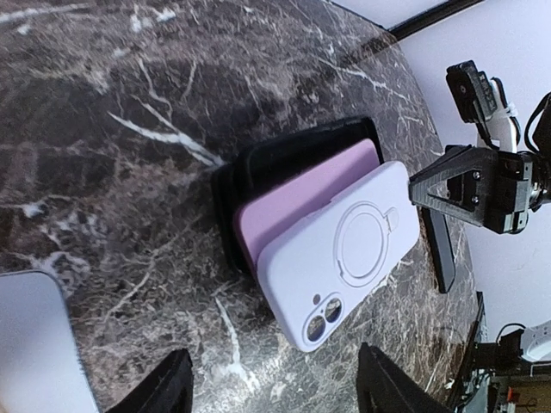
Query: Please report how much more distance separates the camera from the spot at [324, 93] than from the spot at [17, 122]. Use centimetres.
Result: Something like 17.9 centimeters.
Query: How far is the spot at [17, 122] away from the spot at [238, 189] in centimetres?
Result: Roughly 12.9 centimeters in a straight line.
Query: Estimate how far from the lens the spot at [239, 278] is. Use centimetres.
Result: I'd say 18.0 centimeters.
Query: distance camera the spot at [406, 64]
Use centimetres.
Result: 55.2 centimeters.
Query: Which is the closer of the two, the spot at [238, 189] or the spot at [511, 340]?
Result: I'd say the spot at [238, 189].
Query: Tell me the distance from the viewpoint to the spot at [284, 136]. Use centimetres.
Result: That's 17.9 centimeters.
